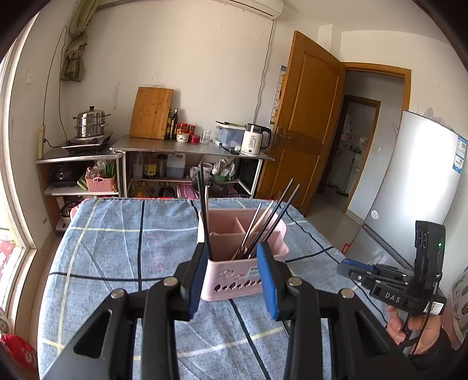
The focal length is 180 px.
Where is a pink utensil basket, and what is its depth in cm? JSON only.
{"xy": [228, 279], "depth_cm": 27.6}
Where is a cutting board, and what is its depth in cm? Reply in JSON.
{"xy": [151, 106], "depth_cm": 121.5}
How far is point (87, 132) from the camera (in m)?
0.87
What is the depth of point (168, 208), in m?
0.52
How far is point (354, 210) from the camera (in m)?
2.50
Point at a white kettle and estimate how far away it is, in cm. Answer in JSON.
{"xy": [252, 140], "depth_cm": 126.8}
